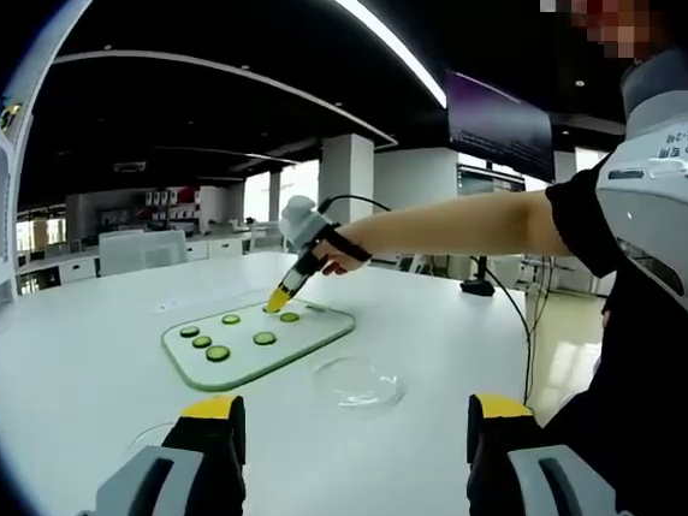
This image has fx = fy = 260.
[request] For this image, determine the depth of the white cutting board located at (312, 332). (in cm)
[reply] 36.7 centimeters
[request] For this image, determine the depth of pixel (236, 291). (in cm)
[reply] 58.3 centimeters
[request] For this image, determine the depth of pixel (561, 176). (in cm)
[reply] 312.5 centimeters
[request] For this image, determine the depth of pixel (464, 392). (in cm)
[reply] 22.1 centimeters
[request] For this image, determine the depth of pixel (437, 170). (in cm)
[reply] 464.0 centimeters
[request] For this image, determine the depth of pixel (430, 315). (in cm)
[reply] 45.9 centimeters
